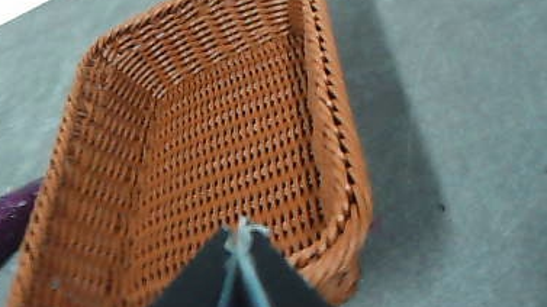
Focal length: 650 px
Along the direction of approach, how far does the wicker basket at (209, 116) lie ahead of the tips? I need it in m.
0.315 metres along the approach axis.
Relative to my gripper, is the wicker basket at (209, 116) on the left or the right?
The answer is left.
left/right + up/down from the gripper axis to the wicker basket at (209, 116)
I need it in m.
Shift 0.025 metres left and 0.092 metres down.
